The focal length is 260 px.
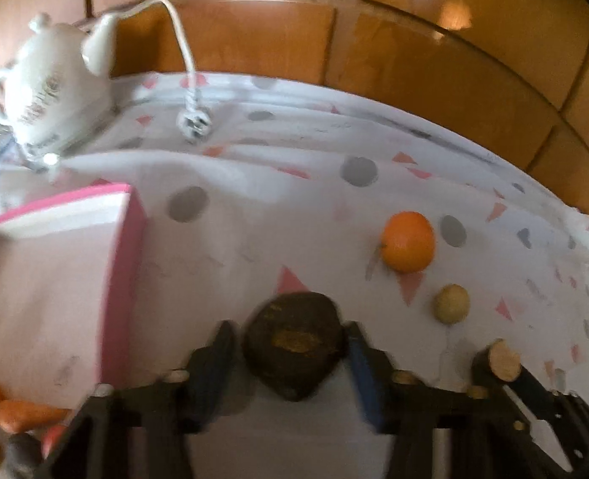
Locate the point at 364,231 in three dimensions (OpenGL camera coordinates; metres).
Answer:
(0.051, 0.006, -0.182)

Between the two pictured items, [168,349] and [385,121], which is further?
[385,121]

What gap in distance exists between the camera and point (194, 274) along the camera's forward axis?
0.14 meters

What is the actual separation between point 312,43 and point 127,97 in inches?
10.24

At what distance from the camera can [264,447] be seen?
0.09 meters

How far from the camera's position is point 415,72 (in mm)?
262

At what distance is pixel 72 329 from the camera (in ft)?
0.33

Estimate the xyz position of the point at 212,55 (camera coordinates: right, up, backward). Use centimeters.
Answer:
(-10.7, 25.1, -27.3)

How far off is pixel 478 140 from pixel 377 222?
29.3cm

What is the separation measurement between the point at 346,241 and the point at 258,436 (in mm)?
130

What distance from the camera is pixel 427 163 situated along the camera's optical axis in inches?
10.37

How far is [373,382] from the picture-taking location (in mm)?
72

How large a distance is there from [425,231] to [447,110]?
0.882ft

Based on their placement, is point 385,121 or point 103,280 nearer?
point 103,280

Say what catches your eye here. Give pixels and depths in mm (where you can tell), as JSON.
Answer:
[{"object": "carrot", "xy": [27, 415]}, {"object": "dark brown fruit", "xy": [293, 344], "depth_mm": 102}, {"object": "pink box", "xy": [124, 259], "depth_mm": 118}]

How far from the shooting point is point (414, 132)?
309mm

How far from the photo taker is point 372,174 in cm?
20.6

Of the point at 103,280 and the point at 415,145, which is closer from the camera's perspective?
the point at 103,280
